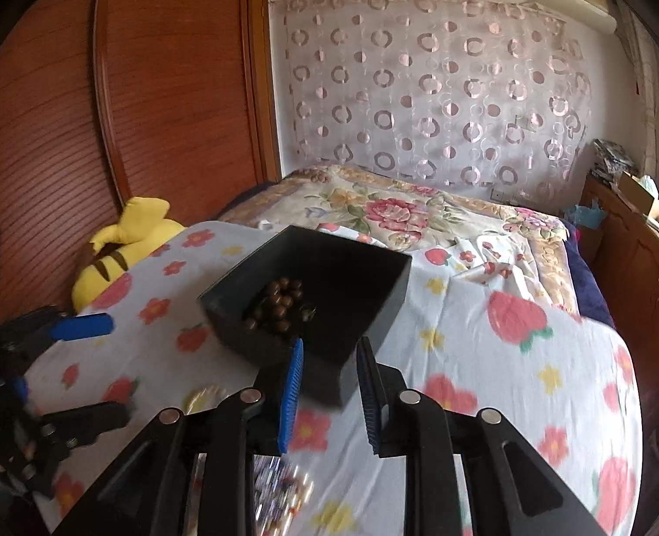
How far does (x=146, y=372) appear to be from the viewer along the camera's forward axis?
192 millimetres

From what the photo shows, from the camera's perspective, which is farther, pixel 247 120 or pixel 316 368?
pixel 247 120

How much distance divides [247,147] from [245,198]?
0.250 m

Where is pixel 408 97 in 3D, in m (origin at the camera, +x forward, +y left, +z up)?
(1.525, -0.535, 1.173)

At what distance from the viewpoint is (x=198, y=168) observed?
0.903 m

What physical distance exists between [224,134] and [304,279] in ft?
3.251

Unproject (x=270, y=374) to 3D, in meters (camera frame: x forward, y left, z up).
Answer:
(0.090, 0.021, -0.038)

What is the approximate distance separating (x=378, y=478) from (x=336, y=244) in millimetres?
196

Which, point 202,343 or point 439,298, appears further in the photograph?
point 439,298

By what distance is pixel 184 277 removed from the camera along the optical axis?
0.997ft

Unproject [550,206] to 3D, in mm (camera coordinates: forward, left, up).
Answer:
(1426, -1600, 470)

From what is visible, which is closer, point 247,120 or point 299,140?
point 247,120

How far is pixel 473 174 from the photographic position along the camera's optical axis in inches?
64.56

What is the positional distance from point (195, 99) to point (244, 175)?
455mm

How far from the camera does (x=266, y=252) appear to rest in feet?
0.806

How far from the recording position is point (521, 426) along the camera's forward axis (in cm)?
13.6

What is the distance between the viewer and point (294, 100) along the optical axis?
1.841 metres

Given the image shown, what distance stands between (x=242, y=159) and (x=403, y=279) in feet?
3.737

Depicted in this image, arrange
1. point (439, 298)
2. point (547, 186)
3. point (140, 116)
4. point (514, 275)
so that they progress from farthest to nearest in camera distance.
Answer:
1. point (547, 186)
2. point (140, 116)
3. point (514, 275)
4. point (439, 298)

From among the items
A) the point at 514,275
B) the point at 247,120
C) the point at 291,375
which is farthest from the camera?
the point at 247,120

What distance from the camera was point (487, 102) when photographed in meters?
1.301

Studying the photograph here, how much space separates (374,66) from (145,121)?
1.545 meters

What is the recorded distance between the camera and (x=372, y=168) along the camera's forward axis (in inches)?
76.87
